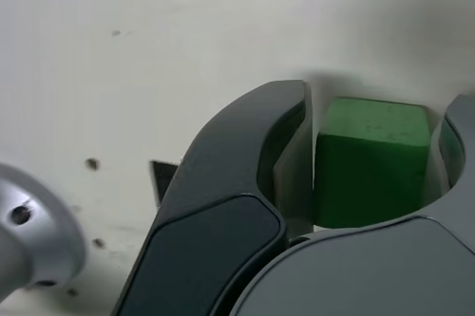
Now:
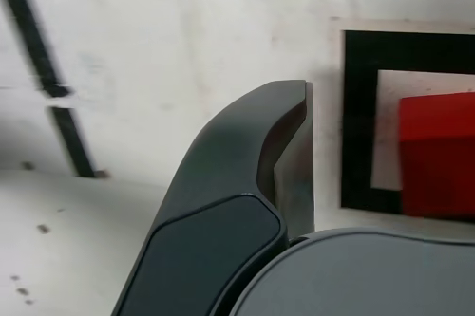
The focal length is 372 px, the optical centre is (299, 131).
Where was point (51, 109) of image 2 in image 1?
hidden
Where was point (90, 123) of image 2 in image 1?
hidden
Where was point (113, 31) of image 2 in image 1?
hidden
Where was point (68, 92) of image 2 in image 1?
hidden
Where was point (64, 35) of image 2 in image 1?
hidden
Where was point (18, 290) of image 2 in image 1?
out of view
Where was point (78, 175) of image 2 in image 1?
out of view
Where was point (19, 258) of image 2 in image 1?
out of view
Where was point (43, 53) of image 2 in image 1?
hidden
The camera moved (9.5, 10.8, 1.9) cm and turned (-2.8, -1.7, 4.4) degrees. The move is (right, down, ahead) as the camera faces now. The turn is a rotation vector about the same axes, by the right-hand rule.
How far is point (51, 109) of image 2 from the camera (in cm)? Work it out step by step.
In image 1: hidden, so can't triangulate
Depth by eye ≈ 23.6 cm
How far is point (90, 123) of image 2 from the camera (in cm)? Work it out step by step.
In image 1: hidden, so can't triangulate
Depth by eye ≈ 23.4 cm
